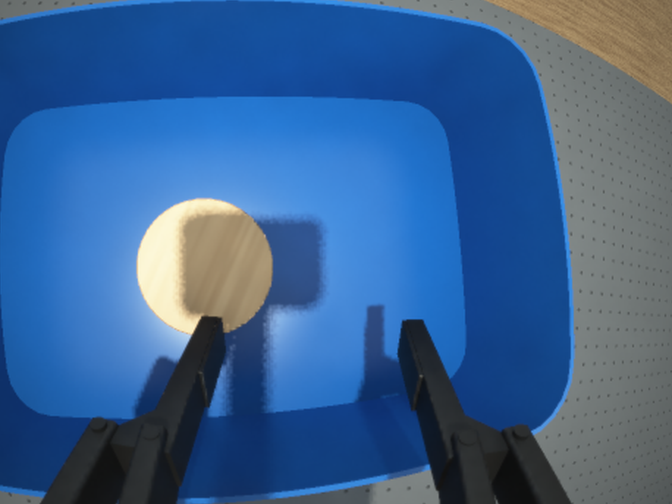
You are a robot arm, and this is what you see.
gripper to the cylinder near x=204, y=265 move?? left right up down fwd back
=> 0.042m left, 0.018m up and 0.020m forward to reach the cylinder near x=204, y=265.
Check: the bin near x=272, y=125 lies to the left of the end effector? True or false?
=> True.
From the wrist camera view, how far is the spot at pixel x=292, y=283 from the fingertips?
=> 0.062m.
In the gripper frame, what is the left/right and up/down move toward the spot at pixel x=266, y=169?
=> 0.024m left and 0.041m up to line up with the spot at pixel x=266, y=169.
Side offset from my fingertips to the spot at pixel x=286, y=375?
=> Approximately 0.013m left.
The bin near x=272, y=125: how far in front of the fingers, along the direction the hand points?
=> Approximately 0.097m.
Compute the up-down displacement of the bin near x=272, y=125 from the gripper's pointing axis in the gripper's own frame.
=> It's 0.062m up.
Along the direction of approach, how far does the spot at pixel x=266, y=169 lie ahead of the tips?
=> I'd say 0.085m.
